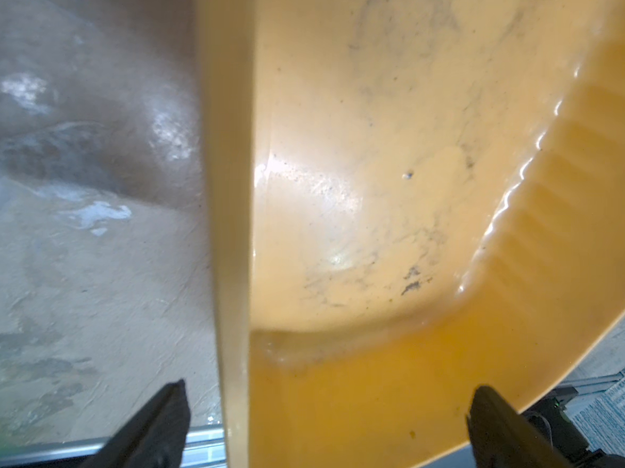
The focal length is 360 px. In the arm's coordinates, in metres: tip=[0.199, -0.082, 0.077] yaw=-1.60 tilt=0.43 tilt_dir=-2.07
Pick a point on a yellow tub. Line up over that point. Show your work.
Yellow tub: at (506, 83)
Spot straight below the gripper: (277, 243)
Offset right in the image ≈ 0.094 m
Offset up in the image ≈ 0.048 m
Image right, in the arm's axes = (cos(yaw), sin(yaw)) = (cos(-1.60), sin(-1.60)) = (-0.029, -1.000)
Image up, in the arm's axes = (-sin(yaw), cos(yaw)) = (1.000, -0.029)
Move = offset right × image right + offset up × image up = 0.094 × (-0.029, -1.000) + 0.048 × (1.000, -0.029) = (0.045, -0.095) m
Goal = tip + move = (0.199, -0.082) + (0.045, -0.095) = (0.244, -0.177) m
Length of the move = √(0.045² + (-0.095)²) = 0.105 m
Lined up before moving (within 0.02 m)? 0.105 ≥ 0.02, so no
